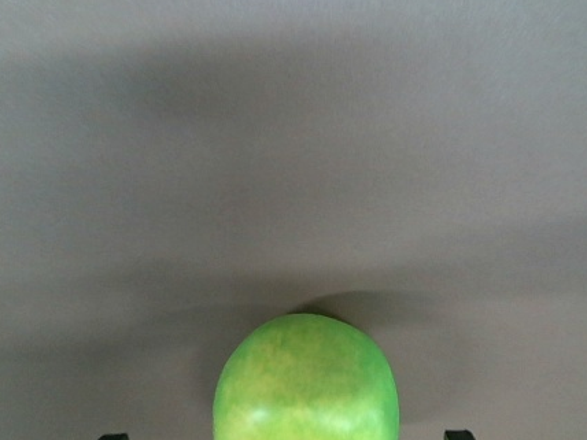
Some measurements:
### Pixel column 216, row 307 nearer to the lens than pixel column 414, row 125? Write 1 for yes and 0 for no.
0

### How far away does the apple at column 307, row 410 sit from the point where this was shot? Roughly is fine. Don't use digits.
Twenty centimetres

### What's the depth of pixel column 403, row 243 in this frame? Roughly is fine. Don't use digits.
Twenty-four centimetres

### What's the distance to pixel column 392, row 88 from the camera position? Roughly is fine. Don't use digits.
Twenty-one centimetres

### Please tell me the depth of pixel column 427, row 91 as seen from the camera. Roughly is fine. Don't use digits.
Twenty-one centimetres

